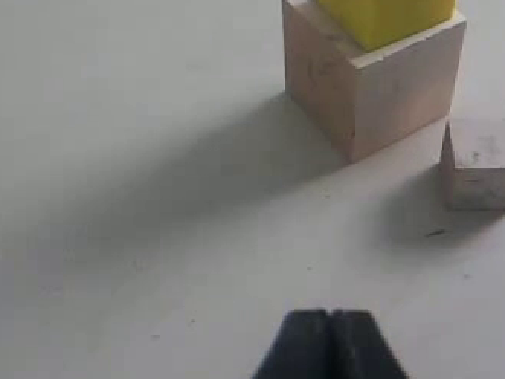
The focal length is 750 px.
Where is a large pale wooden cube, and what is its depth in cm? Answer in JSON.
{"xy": [369, 100], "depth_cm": 43.5}
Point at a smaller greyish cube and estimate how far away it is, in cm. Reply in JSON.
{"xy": [481, 162], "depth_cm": 42.1}
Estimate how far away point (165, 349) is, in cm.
38.6
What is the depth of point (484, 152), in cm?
42.7
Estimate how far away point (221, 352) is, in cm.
38.6
